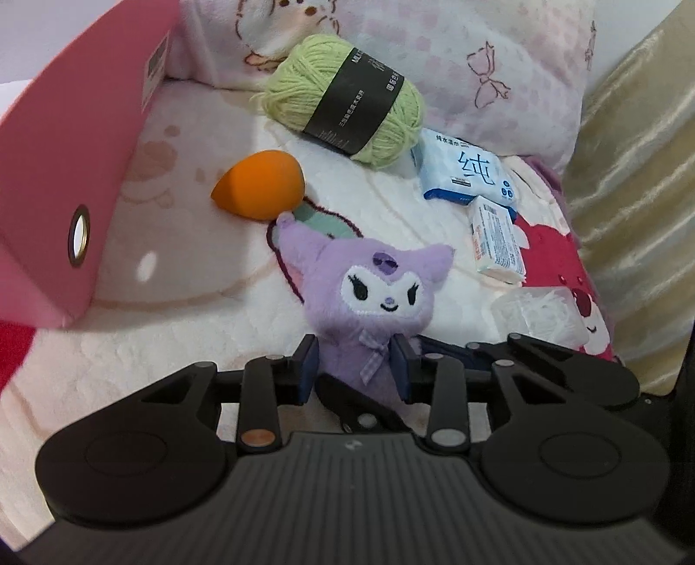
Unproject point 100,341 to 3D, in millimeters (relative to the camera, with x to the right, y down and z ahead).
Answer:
(-116, 33, 114)

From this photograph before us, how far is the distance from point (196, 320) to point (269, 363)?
0.065 metres

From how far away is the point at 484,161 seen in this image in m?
0.303

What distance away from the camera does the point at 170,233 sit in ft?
0.511

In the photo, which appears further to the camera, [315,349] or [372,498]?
[315,349]

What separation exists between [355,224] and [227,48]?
0.175 metres

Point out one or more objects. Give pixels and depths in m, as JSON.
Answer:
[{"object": "orange egg-shaped sponge", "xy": [261, 185], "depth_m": 0.165}, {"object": "green yarn ball", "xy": [348, 113], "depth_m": 0.197}, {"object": "blue wipes pack", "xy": [469, 174], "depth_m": 0.286}, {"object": "purple plush toy", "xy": [374, 300], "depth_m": 0.158}, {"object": "small tissue packet", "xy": [498, 239], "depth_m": 0.254}]

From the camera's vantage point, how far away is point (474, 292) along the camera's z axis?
23.7cm

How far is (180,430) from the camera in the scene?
57 mm

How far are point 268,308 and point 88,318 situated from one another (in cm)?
9.5

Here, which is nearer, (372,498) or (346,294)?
(372,498)

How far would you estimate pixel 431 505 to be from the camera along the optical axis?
0.042 meters

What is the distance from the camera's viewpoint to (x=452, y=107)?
29.8 centimetres

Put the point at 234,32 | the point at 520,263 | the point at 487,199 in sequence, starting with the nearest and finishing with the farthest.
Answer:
1. the point at 234,32
2. the point at 520,263
3. the point at 487,199

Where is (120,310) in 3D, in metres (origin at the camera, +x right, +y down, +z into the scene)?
(-0.110, 0.019, 0.126)

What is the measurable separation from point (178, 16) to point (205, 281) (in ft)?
0.611

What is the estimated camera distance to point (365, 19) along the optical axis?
221 millimetres

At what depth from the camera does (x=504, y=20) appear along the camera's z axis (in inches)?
9.85
